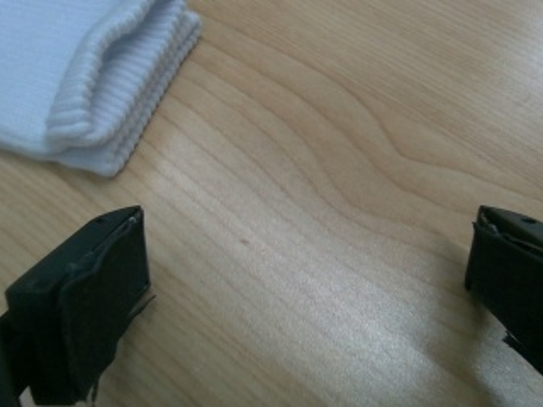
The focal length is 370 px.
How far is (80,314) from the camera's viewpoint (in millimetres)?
61

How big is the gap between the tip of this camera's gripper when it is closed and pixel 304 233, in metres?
0.005

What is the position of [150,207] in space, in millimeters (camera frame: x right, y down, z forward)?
(-37, 1, 112)

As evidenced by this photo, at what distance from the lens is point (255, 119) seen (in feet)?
0.411

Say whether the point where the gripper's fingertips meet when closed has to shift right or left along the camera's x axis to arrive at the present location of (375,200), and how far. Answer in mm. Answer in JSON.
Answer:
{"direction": "right", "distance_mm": 22}

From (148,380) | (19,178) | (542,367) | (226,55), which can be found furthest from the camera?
(226,55)

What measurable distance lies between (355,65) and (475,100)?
0.044 metres

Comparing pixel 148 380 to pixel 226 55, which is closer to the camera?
pixel 148 380

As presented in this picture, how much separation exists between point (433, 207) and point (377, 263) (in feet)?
0.084

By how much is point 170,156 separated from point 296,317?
0.064 metres

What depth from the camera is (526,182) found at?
0.113 metres

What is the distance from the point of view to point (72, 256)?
0.065m

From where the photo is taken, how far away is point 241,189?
114 mm

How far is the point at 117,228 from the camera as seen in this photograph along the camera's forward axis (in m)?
0.075

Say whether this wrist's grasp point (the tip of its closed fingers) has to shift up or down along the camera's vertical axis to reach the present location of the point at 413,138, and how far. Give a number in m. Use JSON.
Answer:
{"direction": "up", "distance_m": 0.028}

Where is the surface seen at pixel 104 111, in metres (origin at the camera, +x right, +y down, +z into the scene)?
(-0.050, -0.028, 0.111)

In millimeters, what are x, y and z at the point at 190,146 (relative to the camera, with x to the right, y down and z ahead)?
(-26, -19, 121)

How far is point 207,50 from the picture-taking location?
0.140m

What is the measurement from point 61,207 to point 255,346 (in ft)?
0.235

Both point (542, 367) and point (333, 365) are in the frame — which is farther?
point (333, 365)

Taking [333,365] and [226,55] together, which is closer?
[333,365]

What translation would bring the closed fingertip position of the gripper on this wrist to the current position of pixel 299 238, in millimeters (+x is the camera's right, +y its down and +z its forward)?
(-2, 4, -6)

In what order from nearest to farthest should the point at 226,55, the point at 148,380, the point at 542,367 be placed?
the point at 542,367, the point at 148,380, the point at 226,55

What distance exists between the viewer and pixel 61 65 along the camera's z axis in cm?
13.0

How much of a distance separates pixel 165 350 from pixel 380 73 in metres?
0.115

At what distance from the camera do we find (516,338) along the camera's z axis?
72mm

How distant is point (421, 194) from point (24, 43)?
15.0 cm
